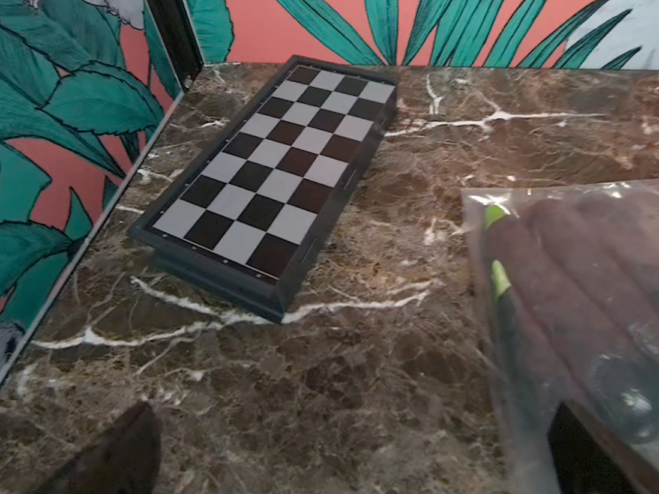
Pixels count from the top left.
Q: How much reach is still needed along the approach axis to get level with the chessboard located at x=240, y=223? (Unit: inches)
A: 7.6
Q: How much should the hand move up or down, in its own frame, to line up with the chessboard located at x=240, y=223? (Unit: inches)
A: down: 2.5
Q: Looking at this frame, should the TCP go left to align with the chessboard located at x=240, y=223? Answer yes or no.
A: yes
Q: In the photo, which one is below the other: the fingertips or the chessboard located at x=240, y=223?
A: the fingertips
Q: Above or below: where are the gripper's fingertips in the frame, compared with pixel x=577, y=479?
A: above
